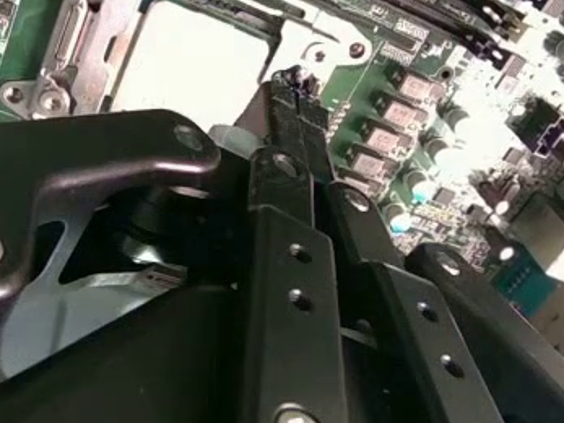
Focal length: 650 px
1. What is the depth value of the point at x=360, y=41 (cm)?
around 20.2 cm
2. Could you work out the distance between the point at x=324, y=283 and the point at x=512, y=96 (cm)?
around 15.8 cm
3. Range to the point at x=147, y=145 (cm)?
around 10.3 cm
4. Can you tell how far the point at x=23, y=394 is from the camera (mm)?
around 65 mm
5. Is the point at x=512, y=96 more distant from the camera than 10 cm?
yes
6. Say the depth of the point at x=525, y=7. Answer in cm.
around 19.4 cm
